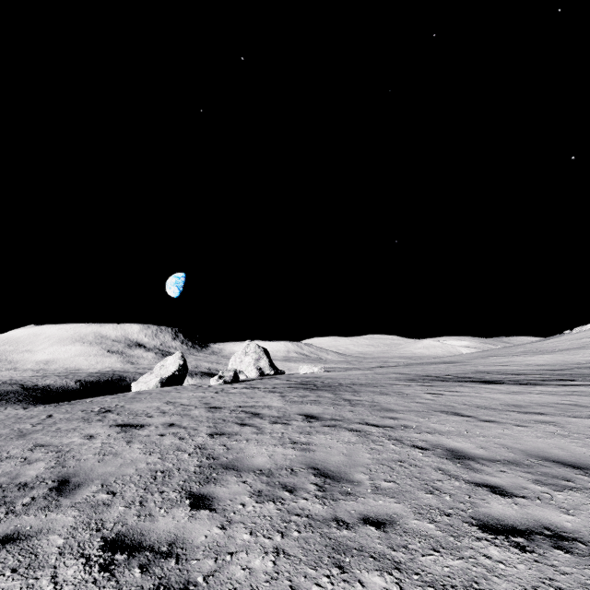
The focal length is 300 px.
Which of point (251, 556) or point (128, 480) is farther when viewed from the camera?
point (128, 480)

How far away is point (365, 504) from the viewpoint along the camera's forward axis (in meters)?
3.82

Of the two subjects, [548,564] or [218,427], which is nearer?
[548,564]

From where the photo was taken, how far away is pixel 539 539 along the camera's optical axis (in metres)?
3.10

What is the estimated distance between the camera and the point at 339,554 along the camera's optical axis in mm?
2947

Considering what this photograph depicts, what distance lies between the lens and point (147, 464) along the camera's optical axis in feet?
17.8

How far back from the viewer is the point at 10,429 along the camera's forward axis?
962 cm

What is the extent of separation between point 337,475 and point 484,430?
4.34 metres

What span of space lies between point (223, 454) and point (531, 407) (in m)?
9.20

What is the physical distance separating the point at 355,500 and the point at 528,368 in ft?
79.0

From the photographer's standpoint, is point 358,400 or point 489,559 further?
point 358,400

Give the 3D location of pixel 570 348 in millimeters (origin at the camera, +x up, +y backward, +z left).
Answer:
(-5599, -30625, -28567)

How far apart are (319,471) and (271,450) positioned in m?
1.40

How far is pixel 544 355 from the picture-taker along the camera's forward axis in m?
29.3

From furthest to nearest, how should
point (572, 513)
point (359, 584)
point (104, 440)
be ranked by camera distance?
point (104, 440), point (572, 513), point (359, 584)

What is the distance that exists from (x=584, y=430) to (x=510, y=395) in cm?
455

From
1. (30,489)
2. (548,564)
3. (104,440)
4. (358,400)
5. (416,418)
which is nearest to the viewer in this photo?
(548,564)

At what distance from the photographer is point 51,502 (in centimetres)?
411

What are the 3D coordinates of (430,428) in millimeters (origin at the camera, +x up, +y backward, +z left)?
(-3217, -7125, -3262)

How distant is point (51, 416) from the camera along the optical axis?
39.7 ft

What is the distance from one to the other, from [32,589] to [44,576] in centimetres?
14

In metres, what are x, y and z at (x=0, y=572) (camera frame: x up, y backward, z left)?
(-2.65, -2.82, 2.82)

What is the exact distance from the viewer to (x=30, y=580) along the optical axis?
272cm
